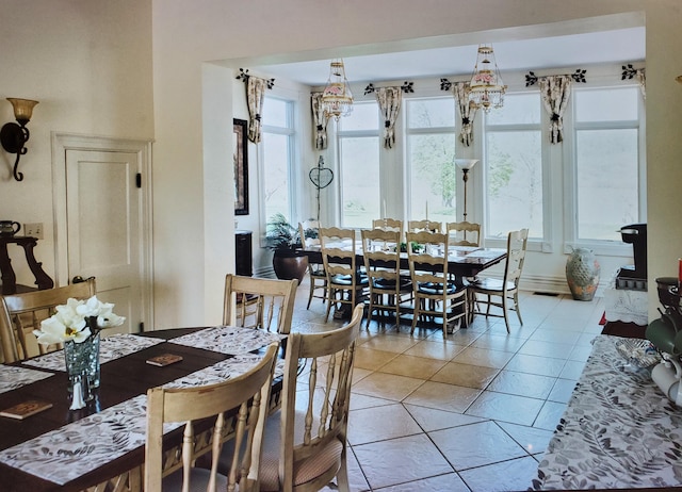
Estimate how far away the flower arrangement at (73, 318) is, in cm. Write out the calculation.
Edge pixels: (36, 339), (114, 304)
True size: about 27.8 cm
Apparent size = sqrt((114 - 36)^2 + (339 - 304)^2) = 85 px
Focal length: about 570 px
Distance from the camera = focal length * true size / apparent size = 570 * 27.8 / 85 = 186.4 cm
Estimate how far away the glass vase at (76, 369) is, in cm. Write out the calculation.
Edge pixels: (89, 336), (89, 393)
True size: about 18.8 cm
Apparent size = 393 - 336 = 57 px
Distance from the camera = focal length * true size / apparent size = 570 * 18.8 / 57 = 188.0 cm
